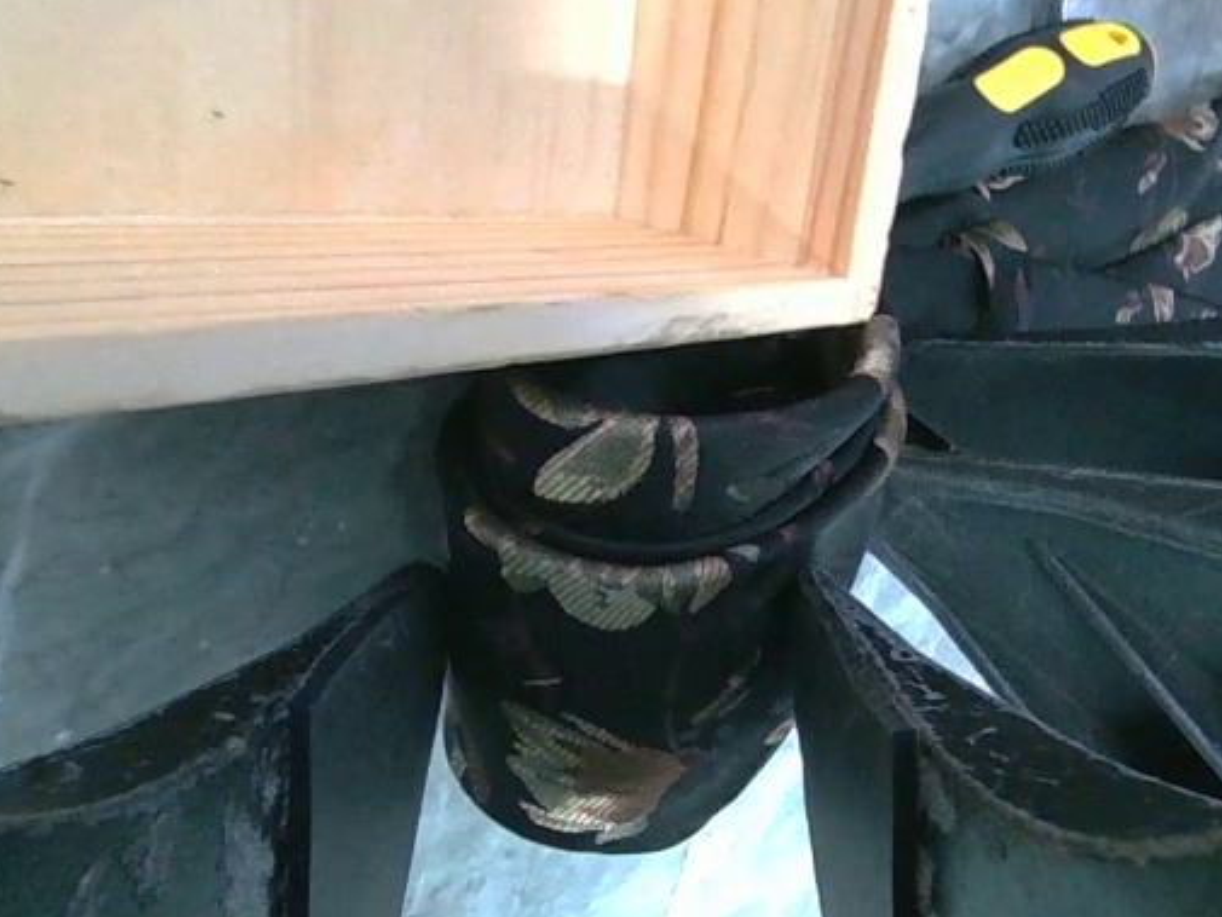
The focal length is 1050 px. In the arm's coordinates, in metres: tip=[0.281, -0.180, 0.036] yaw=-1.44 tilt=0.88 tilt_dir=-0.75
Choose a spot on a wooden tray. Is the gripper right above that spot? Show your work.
Wooden tray: at (143, 141)
Spot straight below the gripper: (615, 586)
Offset right in the picture ≈ -0.047 m
Offset up in the picture ≈ 0.062 m
Picture right, in the arm's axes = (cos(yaw), sin(yaw)) = (cos(-1.44), sin(-1.44)) = (0.130, -0.991)
Picture up, in the arm's axes = (-sin(yaw), cos(yaw)) = (0.991, 0.130)
Move = offset right × picture right + offset up × picture up = -0.047 × (0.130, -0.991) + 0.062 × (0.991, 0.130) = (0.055, 0.055) m
New position = tip + move = (0.281, -0.180) + (0.055, 0.055) = (0.336, -0.125) m
Distance to move = √(0.055² + 0.055²) = 0.078 m
Lined up (within 0.02 m)? 0.078 ≥ 0.02, so no
